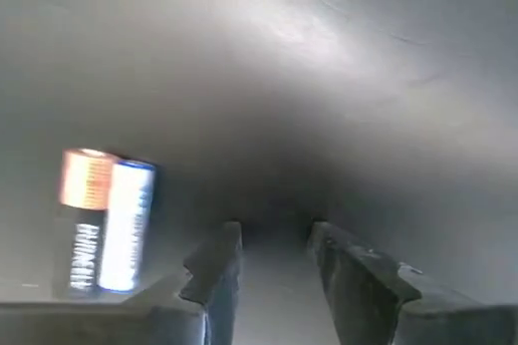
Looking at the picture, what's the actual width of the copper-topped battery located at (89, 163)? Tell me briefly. Just about 1.2cm.
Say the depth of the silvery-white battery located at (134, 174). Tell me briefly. Somewhere near 8.4cm.
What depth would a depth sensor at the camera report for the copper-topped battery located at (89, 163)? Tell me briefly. That's 8.7cm.
